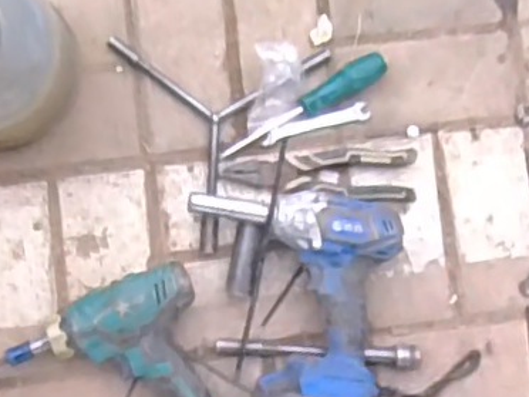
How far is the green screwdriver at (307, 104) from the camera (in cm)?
80.9
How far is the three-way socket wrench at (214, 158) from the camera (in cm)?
80.0
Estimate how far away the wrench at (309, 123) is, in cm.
81.7
